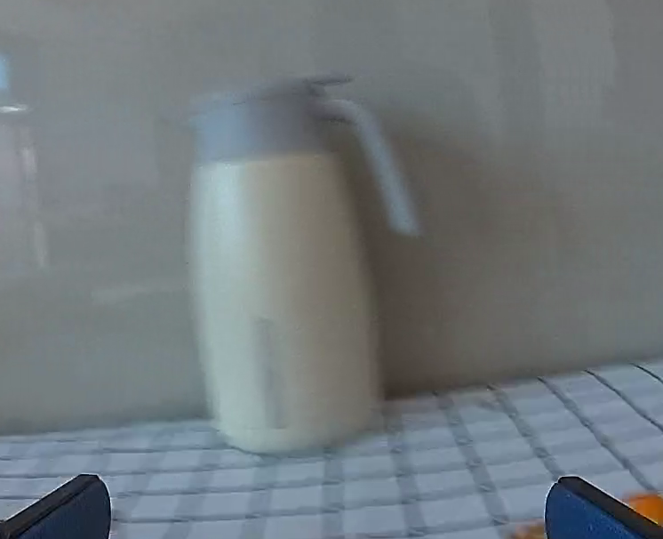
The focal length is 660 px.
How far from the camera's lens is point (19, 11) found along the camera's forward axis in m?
0.574

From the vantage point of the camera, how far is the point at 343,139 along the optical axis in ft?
1.756

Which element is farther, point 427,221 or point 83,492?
point 427,221

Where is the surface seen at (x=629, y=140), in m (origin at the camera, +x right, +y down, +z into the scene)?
(0.281, -0.126, 0.578)

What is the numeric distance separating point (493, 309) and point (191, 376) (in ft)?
0.935

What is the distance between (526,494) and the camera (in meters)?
0.375

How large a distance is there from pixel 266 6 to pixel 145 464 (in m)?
0.409

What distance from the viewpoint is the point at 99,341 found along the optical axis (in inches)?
23.67

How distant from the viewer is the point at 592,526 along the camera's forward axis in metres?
0.111

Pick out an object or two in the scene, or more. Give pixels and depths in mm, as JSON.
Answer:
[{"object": "jug", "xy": [287, 277], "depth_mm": 469}]

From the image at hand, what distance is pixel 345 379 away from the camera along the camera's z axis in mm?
490

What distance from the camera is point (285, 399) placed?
18.57 inches

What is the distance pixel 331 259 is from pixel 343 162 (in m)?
0.102

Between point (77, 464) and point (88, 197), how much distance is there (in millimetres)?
244

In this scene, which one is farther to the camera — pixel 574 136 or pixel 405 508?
pixel 574 136

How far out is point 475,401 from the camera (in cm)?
55.0

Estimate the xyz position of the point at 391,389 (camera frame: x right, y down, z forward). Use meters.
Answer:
(0.055, 0.109, 0.601)

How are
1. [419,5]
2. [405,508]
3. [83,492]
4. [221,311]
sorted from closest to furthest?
[83,492]
[405,508]
[221,311]
[419,5]
